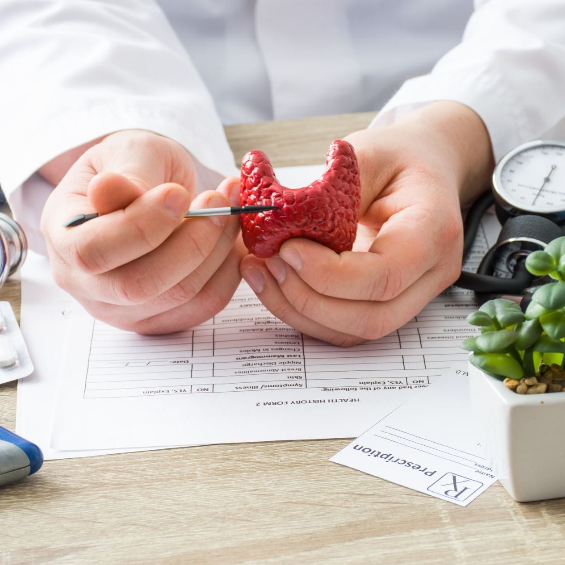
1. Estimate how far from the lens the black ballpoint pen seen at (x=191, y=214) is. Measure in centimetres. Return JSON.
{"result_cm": 57.5}
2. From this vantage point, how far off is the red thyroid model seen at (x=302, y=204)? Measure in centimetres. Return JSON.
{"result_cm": 56.9}
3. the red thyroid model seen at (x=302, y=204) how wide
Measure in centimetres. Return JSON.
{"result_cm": 6.3}
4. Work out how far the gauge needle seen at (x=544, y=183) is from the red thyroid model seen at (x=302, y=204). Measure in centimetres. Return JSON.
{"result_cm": 19.0}
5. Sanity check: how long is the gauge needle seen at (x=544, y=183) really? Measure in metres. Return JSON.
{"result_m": 0.028}
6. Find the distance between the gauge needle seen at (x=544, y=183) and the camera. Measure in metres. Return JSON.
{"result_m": 0.681}
